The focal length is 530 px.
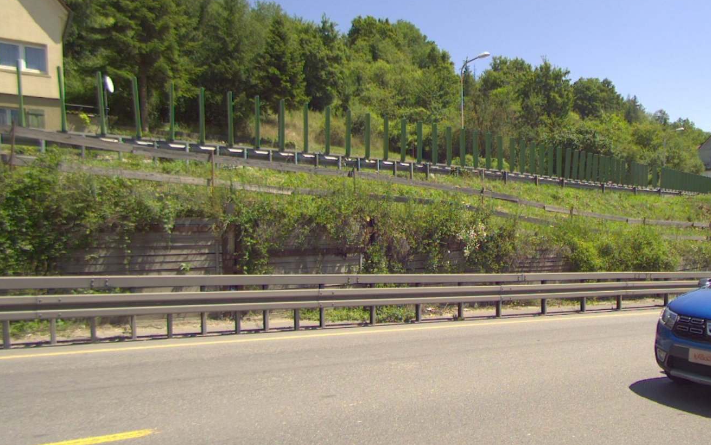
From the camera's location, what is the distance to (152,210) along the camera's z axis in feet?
31.7

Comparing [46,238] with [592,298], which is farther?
[592,298]

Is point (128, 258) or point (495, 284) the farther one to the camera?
point (495, 284)

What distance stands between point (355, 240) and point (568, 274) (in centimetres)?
511

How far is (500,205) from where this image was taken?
15.8 m

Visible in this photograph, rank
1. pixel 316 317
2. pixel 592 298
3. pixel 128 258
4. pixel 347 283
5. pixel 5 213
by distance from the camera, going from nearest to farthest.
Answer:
1. pixel 5 213
2. pixel 128 258
3. pixel 316 317
4. pixel 347 283
5. pixel 592 298

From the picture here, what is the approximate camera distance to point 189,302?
8.53m

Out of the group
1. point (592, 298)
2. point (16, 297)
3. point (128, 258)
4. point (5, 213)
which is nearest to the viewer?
point (16, 297)

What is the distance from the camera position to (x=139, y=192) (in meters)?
9.67

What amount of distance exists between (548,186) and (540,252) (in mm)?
7303

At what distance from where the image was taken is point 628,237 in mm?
15449

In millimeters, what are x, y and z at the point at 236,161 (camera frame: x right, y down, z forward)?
(-2292, -1147, 10910)

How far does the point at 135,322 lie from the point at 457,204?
7.35 m

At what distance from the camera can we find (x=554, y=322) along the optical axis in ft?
32.2

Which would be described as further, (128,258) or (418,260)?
(418,260)

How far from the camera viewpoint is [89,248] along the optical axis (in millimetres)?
9518

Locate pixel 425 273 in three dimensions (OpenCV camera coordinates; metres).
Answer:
(1.39, 0.96, 10.46)

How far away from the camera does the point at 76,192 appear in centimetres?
949

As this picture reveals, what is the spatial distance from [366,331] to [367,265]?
2.91 metres

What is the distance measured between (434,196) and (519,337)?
506cm

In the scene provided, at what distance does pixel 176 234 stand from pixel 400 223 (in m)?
4.61

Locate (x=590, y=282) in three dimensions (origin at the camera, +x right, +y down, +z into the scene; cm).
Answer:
(558, 137, 1212)

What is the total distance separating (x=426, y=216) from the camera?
12.3m
